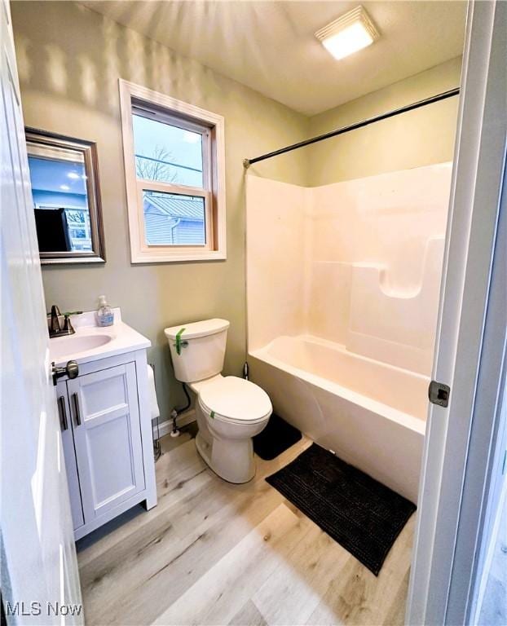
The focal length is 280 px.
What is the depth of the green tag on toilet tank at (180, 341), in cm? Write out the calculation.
Opposite edges: (181, 328), (179, 355)
Actual size: about 17.0 cm
Size in pixels = sqrt((181 - 179)^2 + (355 - 328)^2) = 27 px
Depth = focal length * actual size / size in pixels = 280 * 17.0 / 27 = 176.3 cm
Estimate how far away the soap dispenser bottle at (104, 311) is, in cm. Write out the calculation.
Opposite edges: (103, 295), (103, 327)
Actual size: about 17.7 cm
Size in pixels = 327 - 295 = 32 px
Depth = focal length * actual size / size in pixels = 280 * 17.7 / 32 = 154.9 cm
